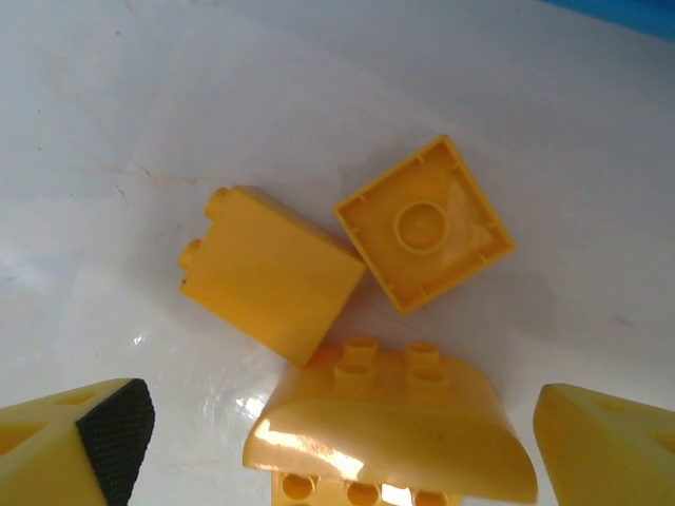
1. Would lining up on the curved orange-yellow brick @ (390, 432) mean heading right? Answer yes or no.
yes
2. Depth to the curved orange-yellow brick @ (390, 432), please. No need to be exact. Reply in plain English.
That's 89 mm.
